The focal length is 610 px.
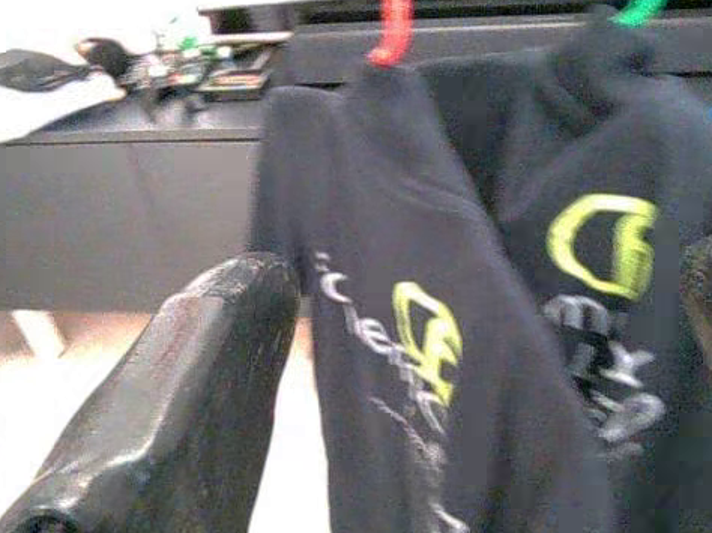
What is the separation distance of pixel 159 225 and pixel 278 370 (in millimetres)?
903

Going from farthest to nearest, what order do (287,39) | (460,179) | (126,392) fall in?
1. (287,39)
2. (460,179)
3. (126,392)

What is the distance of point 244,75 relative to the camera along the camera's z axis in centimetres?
93.9

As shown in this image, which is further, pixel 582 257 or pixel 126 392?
pixel 582 257

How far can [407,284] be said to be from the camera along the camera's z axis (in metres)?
0.323

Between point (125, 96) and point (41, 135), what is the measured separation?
138mm

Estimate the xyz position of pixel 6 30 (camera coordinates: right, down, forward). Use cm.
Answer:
(-64.7, -43.7, 117.7)

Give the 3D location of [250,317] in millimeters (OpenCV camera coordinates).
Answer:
(-14, 7, 79)

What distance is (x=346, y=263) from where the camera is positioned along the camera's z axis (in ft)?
1.323

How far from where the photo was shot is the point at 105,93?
37.67 inches

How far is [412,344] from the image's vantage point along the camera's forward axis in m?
0.348

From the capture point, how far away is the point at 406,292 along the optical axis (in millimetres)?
329

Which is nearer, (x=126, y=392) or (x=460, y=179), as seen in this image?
(x=126, y=392)

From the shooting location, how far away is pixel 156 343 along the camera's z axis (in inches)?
2.77

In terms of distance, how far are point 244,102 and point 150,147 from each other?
0.145 meters

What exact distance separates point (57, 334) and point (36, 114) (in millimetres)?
613

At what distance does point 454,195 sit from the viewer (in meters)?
0.258

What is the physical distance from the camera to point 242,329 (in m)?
0.076

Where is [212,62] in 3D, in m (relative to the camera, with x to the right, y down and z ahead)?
(-0.230, -0.328, 1.003)

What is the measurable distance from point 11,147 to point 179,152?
247mm

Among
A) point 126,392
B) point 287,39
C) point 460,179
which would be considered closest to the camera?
point 126,392

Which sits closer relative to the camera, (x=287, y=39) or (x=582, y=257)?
(x=582, y=257)
